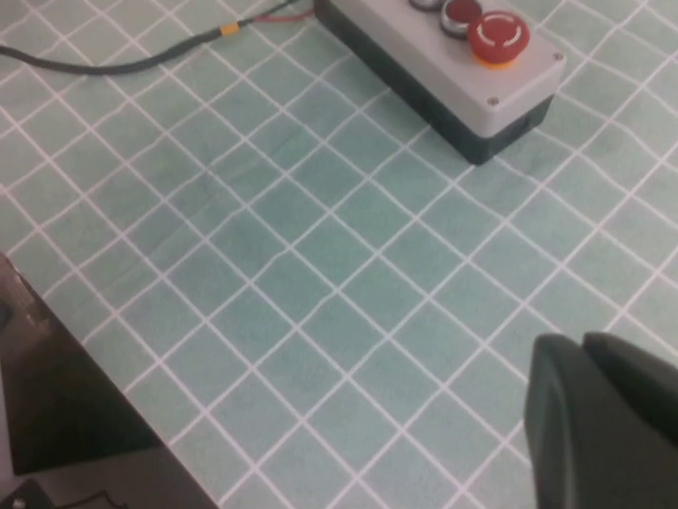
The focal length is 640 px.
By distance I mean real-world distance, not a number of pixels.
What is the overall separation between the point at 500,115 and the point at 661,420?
0.377 m

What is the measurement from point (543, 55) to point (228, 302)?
27.0 cm

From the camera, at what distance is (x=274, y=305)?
1.429 feet

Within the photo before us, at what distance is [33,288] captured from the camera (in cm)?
45.3

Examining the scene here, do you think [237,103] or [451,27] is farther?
[237,103]

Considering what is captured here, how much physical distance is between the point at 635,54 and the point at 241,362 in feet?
1.270

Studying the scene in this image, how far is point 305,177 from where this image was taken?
0.479 meters

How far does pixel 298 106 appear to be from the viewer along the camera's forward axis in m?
0.508

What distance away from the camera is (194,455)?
396 mm

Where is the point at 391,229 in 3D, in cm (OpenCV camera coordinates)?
(4.4, -2.3, 45.6)

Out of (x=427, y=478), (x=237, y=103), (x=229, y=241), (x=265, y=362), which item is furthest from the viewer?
(x=237, y=103)

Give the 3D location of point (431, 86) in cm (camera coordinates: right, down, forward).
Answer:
(7.1, -12.4, 45.3)

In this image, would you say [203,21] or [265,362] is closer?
[265,362]

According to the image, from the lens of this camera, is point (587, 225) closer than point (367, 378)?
No

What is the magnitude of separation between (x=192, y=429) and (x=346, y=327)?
0.118 metres

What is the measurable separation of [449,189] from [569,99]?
0.406 ft

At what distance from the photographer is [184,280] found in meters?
0.448

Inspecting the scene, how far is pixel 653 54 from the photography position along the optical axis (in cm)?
50.8

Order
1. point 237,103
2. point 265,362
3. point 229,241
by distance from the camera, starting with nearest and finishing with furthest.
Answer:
point 265,362, point 229,241, point 237,103

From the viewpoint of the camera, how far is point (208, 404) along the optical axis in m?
0.409

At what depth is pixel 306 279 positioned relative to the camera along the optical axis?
443 millimetres

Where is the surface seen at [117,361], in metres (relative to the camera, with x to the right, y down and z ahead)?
(-0.141, 0.066, 0.425)

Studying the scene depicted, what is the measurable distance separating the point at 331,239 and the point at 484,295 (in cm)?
11.3
